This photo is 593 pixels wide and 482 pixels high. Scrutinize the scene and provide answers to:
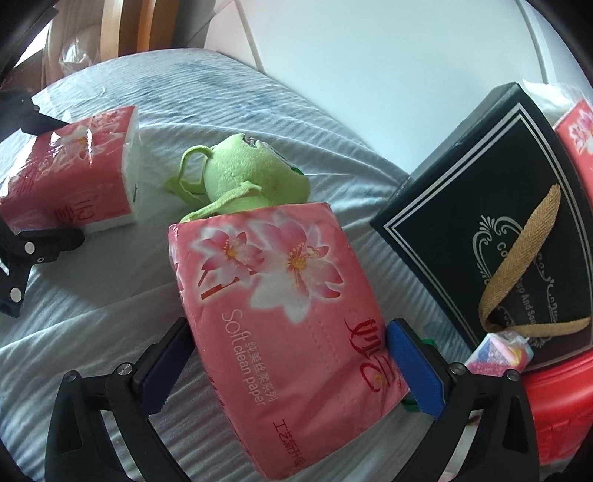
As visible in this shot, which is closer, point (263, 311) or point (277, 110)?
point (263, 311)

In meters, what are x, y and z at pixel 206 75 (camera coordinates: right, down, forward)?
(-0.133, -0.277, 0.256)

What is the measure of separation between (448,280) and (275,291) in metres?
0.19

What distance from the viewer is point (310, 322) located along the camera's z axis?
96 mm

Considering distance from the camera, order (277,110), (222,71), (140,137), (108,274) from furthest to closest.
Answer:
(222,71), (277,110), (140,137), (108,274)

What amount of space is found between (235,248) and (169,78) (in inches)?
12.99

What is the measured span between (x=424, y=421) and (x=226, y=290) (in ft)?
0.69

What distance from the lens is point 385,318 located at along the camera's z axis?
17.5cm

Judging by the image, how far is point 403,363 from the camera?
87 millimetres

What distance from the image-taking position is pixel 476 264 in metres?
0.16

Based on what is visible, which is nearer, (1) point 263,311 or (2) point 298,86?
(1) point 263,311

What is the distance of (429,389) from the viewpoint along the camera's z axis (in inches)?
2.49

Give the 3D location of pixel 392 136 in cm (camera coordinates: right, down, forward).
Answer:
(14.1, -16.4, 26.9)

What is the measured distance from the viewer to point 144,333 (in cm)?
11.1

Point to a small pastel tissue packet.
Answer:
[500,352]

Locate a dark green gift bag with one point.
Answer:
(493, 237)

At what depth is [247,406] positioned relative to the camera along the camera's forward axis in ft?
0.24

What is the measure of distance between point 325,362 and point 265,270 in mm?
48

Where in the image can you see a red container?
[555, 400]

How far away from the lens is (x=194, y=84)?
235 millimetres
